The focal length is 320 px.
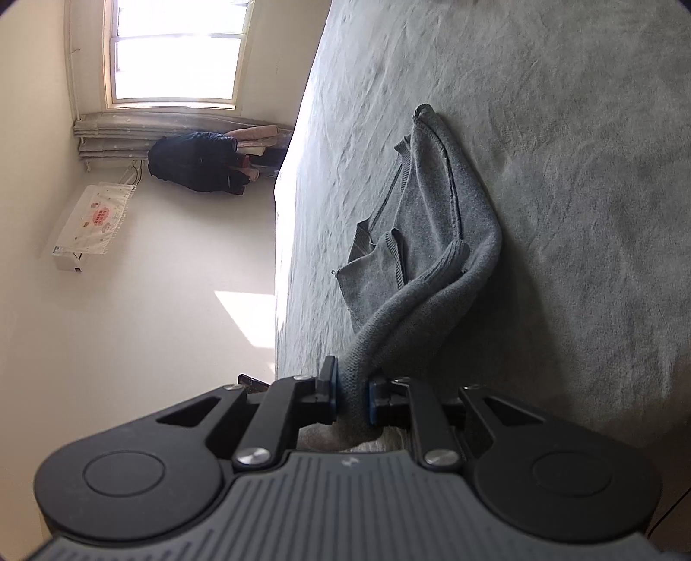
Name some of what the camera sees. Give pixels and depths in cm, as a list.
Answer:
- air conditioner [91, 225]: 190.9 cm
- bed [583, 173]: 14.0 cm

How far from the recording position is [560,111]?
0.150 metres

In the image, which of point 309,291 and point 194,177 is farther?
point 194,177

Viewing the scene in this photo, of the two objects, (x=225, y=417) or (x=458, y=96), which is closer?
(x=225, y=417)

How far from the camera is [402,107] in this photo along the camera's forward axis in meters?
0.383

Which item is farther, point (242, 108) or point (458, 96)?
point (242, 108)

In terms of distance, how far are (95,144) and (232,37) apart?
166.5cm

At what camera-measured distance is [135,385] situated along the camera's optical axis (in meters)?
1.592

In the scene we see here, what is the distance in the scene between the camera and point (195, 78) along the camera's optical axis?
7.105ft

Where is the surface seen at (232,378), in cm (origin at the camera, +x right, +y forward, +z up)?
(-72.2, 186.6, -58.0)

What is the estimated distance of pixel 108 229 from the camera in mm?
1952

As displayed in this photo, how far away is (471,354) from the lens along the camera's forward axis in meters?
0.230

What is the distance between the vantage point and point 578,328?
0.472ft

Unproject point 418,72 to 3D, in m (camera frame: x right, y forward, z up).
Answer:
(0.091, 0.339, 0.274)

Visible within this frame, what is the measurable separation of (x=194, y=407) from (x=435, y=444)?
61 millimetres

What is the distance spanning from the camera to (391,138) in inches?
16.21

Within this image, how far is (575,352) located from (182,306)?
2.264 metres

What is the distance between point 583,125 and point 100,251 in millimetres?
2613
